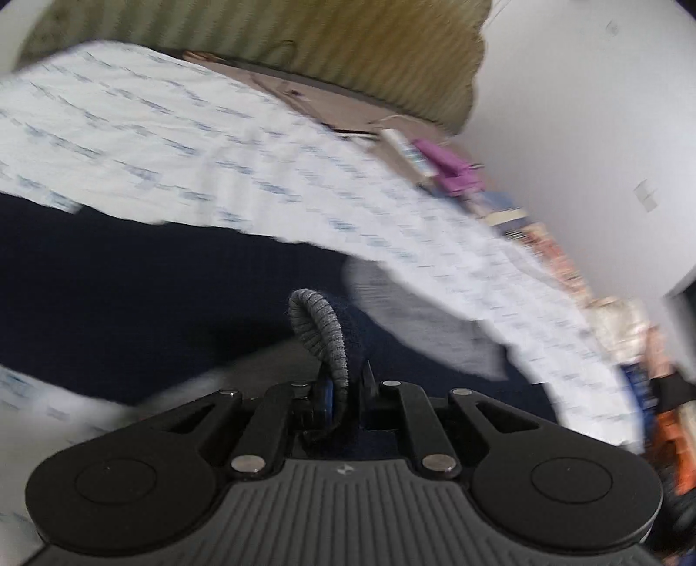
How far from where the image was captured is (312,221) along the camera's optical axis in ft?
1.00

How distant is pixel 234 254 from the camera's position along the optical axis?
0.23 metres

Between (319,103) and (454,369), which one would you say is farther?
(319,103)

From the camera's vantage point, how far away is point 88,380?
0.12 m

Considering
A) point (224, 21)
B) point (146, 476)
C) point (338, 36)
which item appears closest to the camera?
point (146, 476)

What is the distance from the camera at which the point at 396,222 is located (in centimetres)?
40.5

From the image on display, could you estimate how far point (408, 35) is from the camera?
0.84 metres

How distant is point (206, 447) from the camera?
0.06 m

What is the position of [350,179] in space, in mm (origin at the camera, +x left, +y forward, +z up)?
(-7, 406, 143)

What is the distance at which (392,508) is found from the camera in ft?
0.15

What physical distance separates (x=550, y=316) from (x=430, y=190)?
1.249 ft

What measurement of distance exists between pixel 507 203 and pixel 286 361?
4.455 feet

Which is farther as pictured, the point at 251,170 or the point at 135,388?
the point at 251,170

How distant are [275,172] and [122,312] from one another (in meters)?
0.22

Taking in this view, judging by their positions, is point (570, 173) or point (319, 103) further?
point (570, 173)

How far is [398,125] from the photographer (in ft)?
3.26

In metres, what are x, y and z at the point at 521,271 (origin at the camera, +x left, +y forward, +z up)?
(-0.362, 0.595, 0.037)

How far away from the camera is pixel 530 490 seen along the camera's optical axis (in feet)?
0.15

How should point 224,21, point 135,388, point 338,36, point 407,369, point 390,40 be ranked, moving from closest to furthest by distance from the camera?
point 135,388, point 407,369, point 224,21, point 338,36, point 390,40

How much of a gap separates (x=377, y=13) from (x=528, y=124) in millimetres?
1236

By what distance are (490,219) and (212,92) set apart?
0.71 meters

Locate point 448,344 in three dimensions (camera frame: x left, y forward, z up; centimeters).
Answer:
(-10.3, 30.8, -5.5)

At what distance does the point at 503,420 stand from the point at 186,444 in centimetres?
8.0
